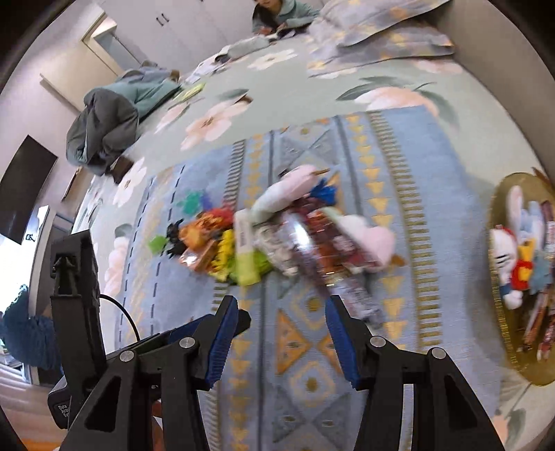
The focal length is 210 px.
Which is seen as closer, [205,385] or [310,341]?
[205,385]

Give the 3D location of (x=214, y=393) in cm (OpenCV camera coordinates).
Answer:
(-9.4, 21.4, 24.5)

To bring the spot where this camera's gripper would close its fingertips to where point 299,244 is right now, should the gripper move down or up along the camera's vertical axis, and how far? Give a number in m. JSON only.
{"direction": "up", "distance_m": 0.037}

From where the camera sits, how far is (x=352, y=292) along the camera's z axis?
20.4 centimetres

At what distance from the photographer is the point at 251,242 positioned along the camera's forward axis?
0.897 ft

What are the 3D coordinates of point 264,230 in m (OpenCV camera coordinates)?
(-0.019, -0.018, 0.278)

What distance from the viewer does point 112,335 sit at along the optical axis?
0.368 metres

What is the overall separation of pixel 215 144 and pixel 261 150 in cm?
14.2

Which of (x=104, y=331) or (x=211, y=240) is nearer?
(x=211, y=240)

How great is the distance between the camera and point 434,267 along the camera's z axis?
0.208 m

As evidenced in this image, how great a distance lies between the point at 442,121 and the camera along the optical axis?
26.2cm

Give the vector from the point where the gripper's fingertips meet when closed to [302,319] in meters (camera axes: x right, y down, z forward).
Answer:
(0.027, 0.053, 0.118)

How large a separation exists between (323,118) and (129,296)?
0.550m

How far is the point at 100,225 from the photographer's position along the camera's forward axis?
0.578 metres

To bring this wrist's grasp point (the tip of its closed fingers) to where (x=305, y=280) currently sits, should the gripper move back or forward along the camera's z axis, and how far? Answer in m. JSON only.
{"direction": "forward", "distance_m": 0.134}

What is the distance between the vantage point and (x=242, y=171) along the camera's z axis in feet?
1.227

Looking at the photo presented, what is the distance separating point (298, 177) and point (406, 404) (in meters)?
0.289

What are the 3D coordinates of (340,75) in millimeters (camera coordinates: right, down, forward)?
(156, -429, 402)

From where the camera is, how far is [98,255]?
51.2 cm

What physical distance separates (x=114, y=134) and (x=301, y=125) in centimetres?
85.2

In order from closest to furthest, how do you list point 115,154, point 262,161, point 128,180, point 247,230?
point 247,230 < point 262,161 < point 128,180 < point 115,154

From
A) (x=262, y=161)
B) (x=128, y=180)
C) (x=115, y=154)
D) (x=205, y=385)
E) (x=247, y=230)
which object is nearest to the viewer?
(x=205, y=385)

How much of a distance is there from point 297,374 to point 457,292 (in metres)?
0.219

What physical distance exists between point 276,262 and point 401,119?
0.335 meters

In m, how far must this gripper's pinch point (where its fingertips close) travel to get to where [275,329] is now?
0.143

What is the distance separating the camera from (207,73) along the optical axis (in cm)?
76.3

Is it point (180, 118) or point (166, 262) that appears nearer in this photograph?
point (166, 262)
